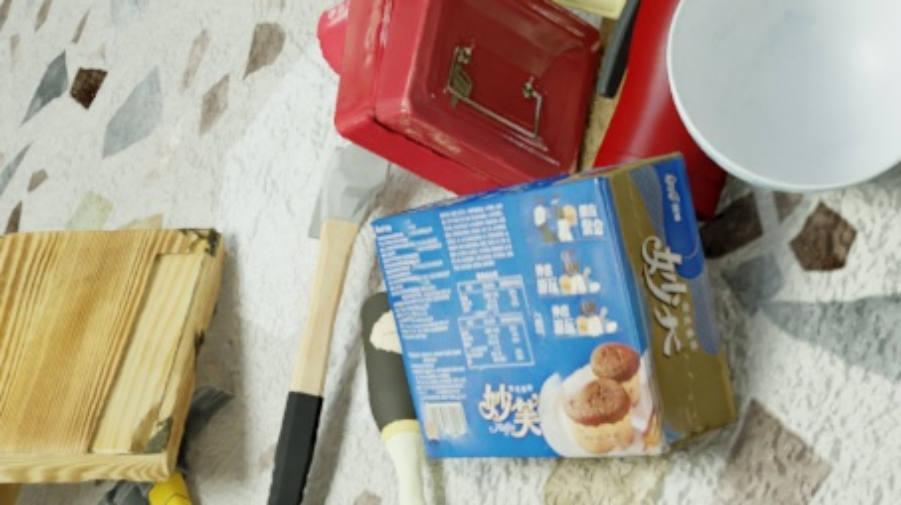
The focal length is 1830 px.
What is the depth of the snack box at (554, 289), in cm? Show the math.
Edges: (401, 361), (709, 294)
Real size ~ 18.3 cm
Apparent size = sqrt((709 - 401)**2 + (361 - 294)**2) = 315 px
Depth = focal length * real size / apparent size = 1830 * 18.3 / 315 = 106.3 cm
